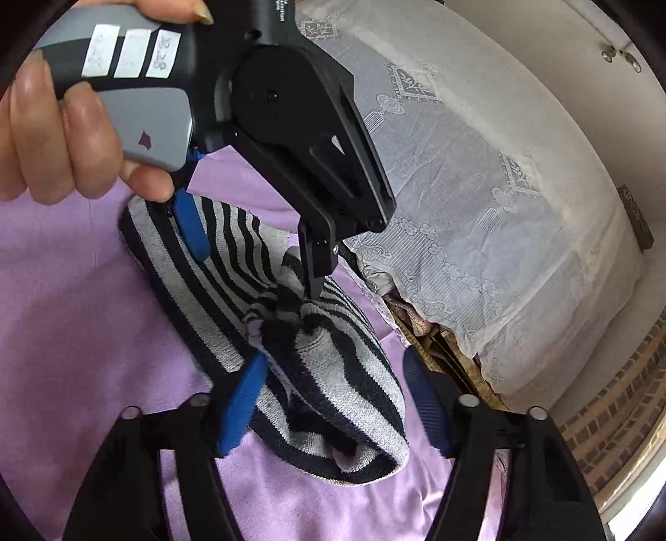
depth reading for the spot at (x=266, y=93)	0.07m
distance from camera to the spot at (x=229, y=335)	0.14m
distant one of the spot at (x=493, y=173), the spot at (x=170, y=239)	The spot at (x=493, y=173)
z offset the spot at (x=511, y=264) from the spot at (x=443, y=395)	0.50m
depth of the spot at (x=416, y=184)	0.66m
